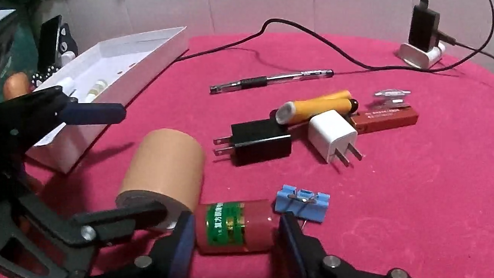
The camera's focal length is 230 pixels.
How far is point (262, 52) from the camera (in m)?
0.328
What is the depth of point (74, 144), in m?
0.198
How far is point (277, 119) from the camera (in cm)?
17.3
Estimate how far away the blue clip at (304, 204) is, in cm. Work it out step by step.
Physical size ≈ 3.2 cm
Edge pixels: (275, 198), (327, 209)
Size in the image = √((327 − 275)² + (209 − 198)²) = 53 px
Distance from the camera = focal length × physical size ÷ size in the image = 230 × 3.2 ÷ 53 = 13.9 cm
